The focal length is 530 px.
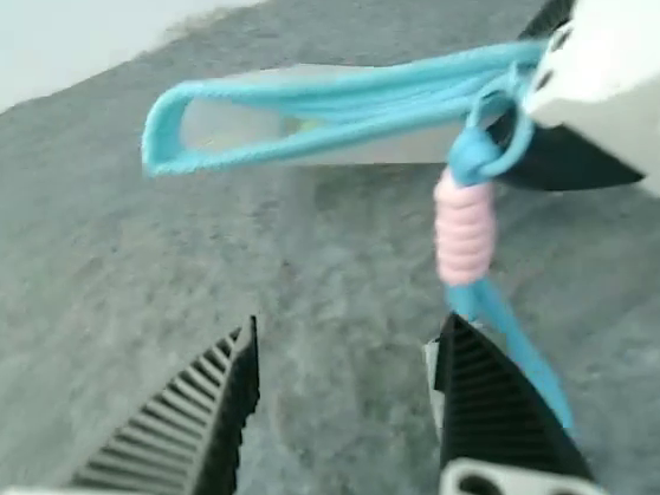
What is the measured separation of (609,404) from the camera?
0.201m

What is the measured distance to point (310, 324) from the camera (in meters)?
0.248

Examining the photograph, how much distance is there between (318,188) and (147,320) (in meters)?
0.116

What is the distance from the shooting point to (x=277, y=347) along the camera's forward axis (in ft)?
0.803

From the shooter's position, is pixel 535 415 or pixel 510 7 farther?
pixel 510 7

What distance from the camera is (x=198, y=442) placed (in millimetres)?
86

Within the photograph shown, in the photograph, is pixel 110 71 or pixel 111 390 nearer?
pixel 111 390

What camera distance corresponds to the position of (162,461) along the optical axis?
0.270ft

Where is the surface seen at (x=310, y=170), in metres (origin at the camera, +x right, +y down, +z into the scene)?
(-0.011, -0.045, 0.310)

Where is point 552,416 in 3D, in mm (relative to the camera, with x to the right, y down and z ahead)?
(38, 28, 92)

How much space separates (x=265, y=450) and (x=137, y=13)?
35.7 centimetres

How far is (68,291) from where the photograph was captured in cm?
29.5

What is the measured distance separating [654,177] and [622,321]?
115mm

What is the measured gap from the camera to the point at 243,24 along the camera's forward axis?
43.1 cm

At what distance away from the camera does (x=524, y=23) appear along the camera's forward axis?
35.0 cm

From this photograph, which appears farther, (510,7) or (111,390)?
(510,7)

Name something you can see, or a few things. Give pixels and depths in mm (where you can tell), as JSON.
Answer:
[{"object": "cord", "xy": [521, 351]}, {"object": "bead", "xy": [461, 230]}, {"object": "pouch", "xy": [329, 110], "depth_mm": 164}]

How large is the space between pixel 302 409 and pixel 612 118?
6.42 inches
